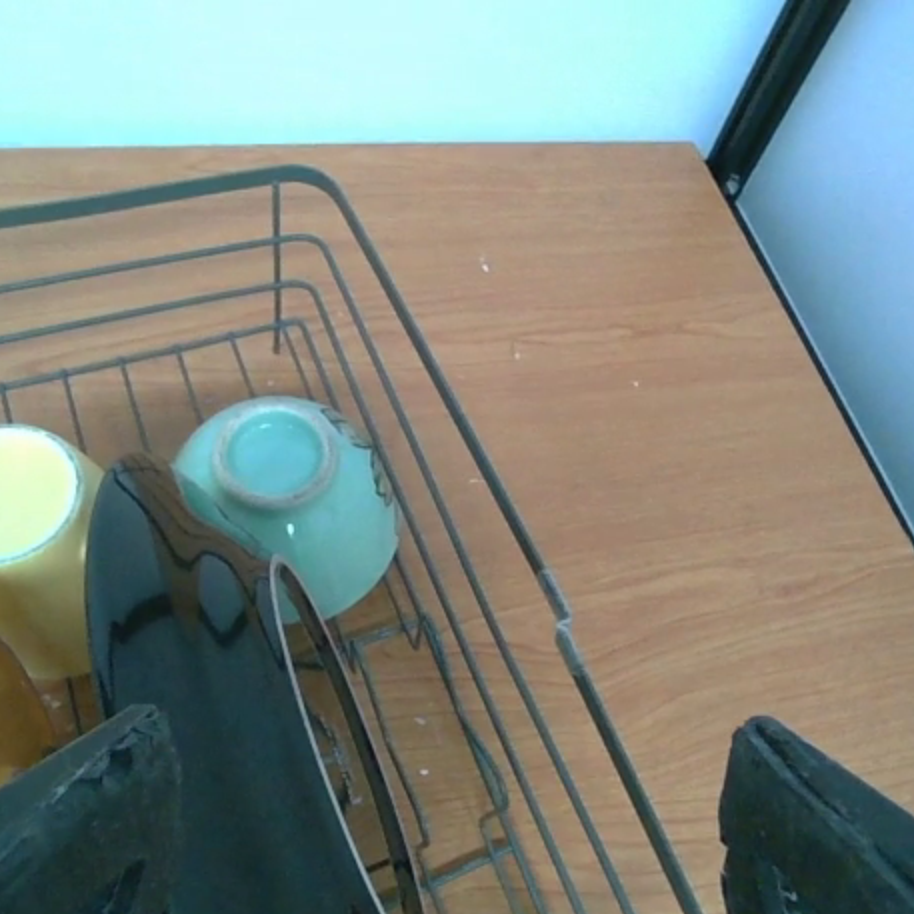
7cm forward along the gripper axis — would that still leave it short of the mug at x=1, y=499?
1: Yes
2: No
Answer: 1: Yes
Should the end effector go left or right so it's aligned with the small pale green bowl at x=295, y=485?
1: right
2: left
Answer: 2: left
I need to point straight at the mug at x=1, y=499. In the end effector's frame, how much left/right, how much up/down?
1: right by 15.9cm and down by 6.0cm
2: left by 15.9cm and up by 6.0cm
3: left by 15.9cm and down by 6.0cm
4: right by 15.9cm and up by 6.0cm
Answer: 3: left by 15.9cm and down by 6.0cm
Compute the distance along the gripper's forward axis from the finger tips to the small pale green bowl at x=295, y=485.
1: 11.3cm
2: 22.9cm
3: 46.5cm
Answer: 2: 22.9cm
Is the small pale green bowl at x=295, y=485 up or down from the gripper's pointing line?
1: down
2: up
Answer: 1: down
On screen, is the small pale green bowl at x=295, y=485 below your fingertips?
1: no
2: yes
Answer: 1: no
